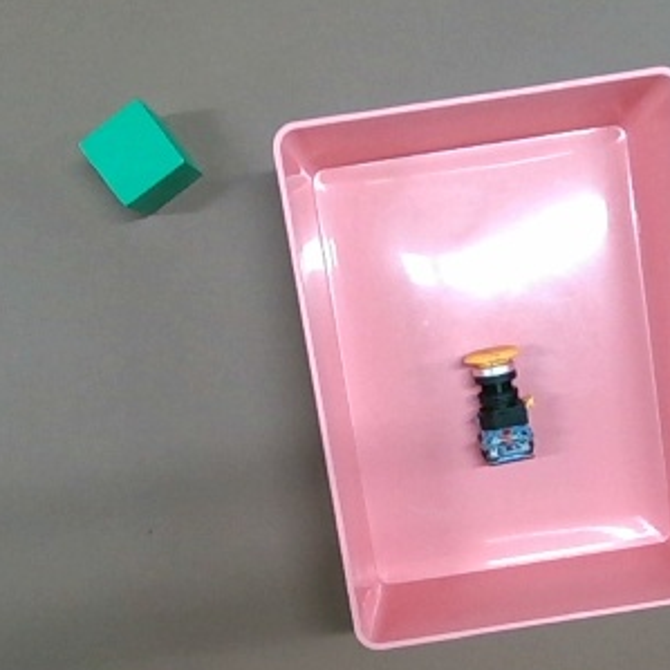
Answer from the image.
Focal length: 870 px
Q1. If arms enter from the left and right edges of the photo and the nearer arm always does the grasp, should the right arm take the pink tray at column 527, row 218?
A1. yes

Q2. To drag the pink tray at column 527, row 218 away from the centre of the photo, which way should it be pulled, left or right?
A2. right

